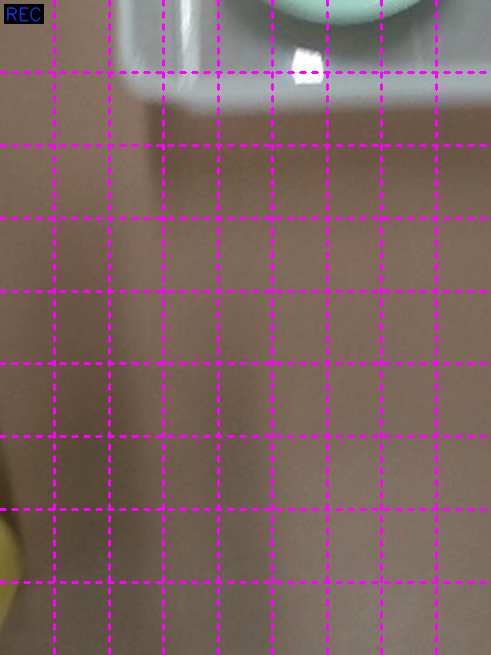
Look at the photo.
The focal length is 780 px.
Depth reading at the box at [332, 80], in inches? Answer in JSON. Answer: {"value_in": 14.3}
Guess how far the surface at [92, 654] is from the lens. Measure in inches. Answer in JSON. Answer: {"value_in": 15.9}
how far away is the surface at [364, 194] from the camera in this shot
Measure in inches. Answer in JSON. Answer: {"value_in": 14.6}
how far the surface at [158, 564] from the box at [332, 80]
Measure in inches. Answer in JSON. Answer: {"value_in": 9.9}
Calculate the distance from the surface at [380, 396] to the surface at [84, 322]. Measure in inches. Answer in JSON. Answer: {"value_in": 5.9}
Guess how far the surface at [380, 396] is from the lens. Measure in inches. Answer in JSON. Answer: {"value_in": 15.0}
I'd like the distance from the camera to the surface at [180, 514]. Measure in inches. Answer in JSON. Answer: {"value_in": 15.5}
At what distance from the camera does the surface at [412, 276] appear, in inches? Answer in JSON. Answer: {"value_in": 14.7}
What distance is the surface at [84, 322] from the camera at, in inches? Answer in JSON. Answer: {"value_in": 15.1}
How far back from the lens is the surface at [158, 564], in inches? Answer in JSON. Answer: {"value_in": 15.6}
